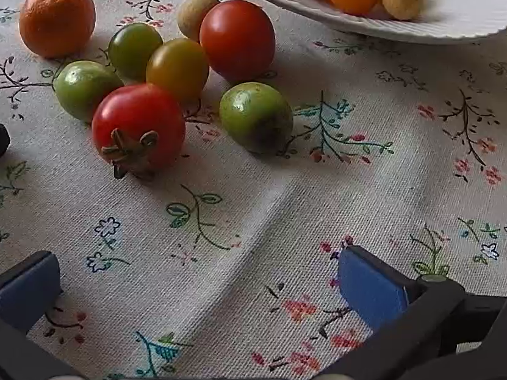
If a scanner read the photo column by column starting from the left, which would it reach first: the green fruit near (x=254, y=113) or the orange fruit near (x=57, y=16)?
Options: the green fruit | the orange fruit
the orange fruit
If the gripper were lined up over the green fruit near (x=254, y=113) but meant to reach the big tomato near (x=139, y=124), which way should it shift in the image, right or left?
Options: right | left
left
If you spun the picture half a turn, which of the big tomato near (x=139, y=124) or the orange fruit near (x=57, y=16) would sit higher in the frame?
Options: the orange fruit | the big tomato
the big tomato
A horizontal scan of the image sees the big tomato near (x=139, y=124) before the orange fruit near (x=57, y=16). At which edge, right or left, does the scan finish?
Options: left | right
left
